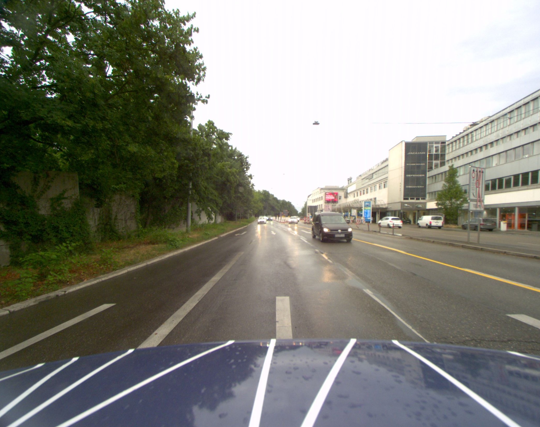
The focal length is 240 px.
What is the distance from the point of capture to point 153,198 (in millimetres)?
16645

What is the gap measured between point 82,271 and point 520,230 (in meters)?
43.5

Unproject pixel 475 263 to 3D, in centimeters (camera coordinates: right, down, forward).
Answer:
(681, 165, 767)

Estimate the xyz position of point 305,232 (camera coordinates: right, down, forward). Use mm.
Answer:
(3405, 1844, 22271)

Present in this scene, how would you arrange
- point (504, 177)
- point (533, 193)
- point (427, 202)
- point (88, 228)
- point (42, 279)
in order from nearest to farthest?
point (42, 279)
point (88, 228)
point (533, 193)
point (504, 177)
point (427, 202)

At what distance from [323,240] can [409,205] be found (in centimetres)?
4896

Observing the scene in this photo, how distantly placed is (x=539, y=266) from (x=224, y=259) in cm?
1053

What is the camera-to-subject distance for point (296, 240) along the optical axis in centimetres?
1592

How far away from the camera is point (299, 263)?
27.0 ft

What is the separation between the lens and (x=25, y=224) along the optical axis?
301 inches

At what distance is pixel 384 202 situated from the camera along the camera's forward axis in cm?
6514

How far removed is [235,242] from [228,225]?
1611 centimetres

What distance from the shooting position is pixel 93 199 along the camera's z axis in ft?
35.2

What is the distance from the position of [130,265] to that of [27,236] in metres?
3.30

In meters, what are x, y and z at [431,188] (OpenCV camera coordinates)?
(35.39, -5.36, 51.36)

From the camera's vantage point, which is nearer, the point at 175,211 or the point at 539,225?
the point at 175,211

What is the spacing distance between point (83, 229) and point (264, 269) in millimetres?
7063

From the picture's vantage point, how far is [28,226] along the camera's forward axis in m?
7.69

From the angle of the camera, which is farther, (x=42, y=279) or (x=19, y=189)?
(x=19, y=189)

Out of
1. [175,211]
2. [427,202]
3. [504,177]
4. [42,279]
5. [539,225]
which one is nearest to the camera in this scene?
[42,279]

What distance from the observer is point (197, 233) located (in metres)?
19.8

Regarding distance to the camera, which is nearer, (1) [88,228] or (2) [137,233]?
(1) [88,228]

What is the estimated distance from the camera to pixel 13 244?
24.8ft
